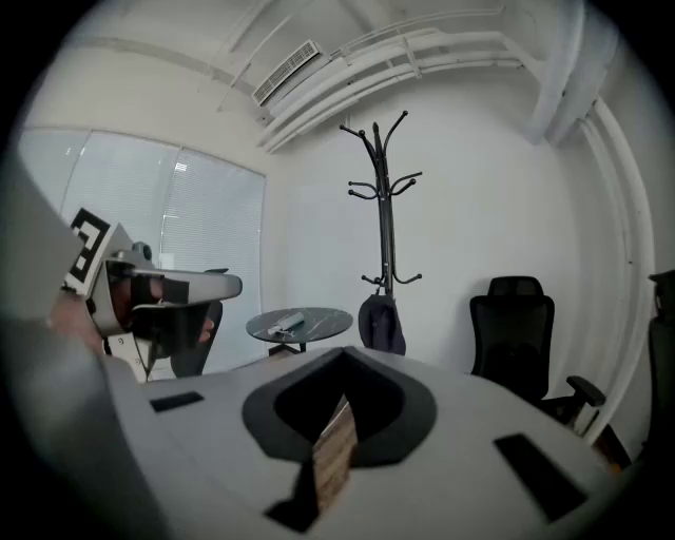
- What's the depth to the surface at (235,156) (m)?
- 1.533 m.
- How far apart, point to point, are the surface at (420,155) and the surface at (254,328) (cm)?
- 177.1 cm.
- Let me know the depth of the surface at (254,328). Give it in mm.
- 922 mm.
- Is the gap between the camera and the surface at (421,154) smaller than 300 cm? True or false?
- True.
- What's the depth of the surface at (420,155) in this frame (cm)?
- 104.9 cm.
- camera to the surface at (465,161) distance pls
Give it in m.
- 0.857 m.
